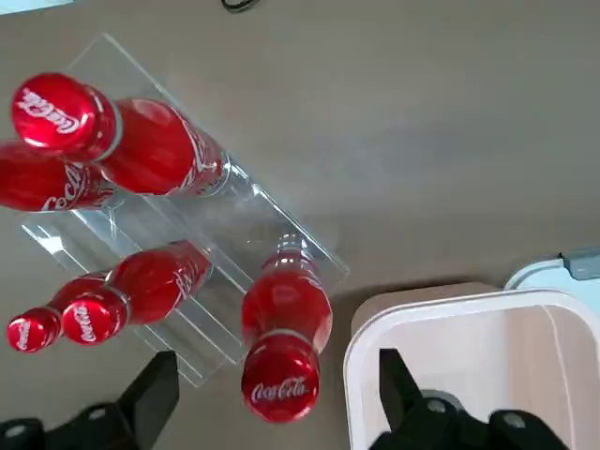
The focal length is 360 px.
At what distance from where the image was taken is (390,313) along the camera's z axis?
0.319 metres

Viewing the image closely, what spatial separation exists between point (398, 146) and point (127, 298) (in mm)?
356

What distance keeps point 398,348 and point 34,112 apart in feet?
1.466

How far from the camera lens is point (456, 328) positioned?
0.460 metres

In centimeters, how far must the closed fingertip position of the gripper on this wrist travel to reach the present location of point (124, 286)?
11.3

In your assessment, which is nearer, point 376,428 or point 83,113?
point 83,113

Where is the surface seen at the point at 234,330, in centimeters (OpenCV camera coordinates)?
(-8.5, 13.3, 46.4)

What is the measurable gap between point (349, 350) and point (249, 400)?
212 mm

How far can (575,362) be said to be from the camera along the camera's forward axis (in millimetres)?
351

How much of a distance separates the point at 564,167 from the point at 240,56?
0.425 metres

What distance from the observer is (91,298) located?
18.6 cm

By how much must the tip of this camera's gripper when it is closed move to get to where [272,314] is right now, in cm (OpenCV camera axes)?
(-0.5, -1.4, 1.3)

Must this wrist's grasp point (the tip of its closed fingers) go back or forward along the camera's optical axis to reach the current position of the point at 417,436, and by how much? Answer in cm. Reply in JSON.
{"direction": "back", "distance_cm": 7.3}

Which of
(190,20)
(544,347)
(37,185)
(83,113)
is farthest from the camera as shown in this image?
(190,20)

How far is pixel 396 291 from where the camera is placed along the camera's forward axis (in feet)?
1.514

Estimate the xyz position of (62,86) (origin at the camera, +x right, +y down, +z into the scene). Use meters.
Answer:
(-0.078, -0.046, 0.118)

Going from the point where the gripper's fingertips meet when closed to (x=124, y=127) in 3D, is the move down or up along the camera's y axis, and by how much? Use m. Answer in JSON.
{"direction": "up", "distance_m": 0.095}

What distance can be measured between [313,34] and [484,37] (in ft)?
0.682

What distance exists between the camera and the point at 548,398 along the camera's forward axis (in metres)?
0.395

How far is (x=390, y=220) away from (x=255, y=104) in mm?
221

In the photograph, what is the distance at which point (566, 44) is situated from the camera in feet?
1.441

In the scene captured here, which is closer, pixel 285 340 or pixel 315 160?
pixel 285 340

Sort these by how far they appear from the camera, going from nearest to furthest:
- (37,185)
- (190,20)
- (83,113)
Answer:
1. (83,113)
2. (37,185)
3. (190,20)

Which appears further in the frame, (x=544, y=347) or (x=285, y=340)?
(x=544, y=347)

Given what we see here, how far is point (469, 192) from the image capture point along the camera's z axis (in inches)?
17.83

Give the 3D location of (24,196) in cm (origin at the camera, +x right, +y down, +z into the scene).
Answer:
(-18.4, -2.0, 24.0)

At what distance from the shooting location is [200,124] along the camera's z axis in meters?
0.447
